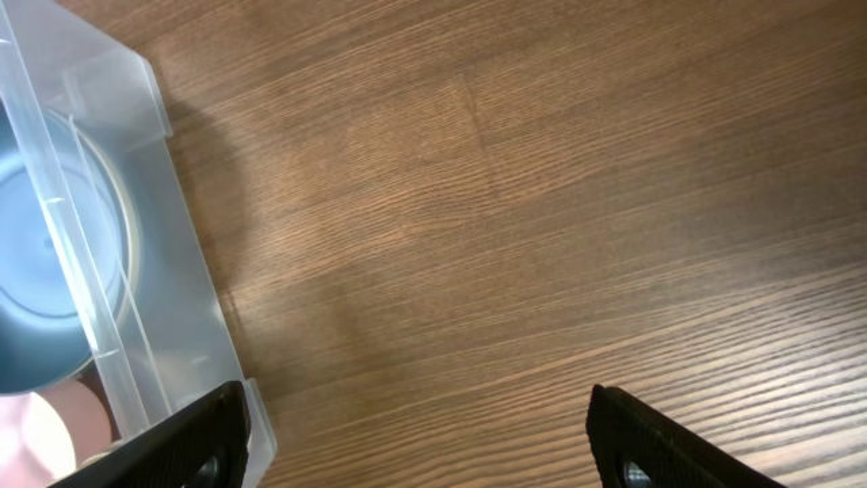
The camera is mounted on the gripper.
To centre the container at x=79, y=92, which direction would be counterproductive to pan, left or right?
right
Which image direction, right or left, takes a centred tool away from the container at x=79, y=92?
right
